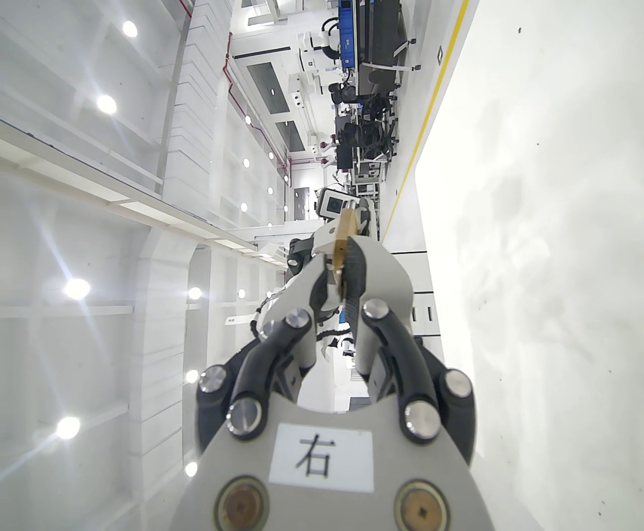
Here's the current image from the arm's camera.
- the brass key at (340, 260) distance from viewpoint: 13.1 cm
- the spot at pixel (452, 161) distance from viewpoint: 39.0 cm
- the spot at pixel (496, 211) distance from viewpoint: 28.3 cm
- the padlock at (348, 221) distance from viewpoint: 14.7 cm
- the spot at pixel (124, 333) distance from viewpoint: 308.8 cm
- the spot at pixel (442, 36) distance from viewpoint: 189.2 cm
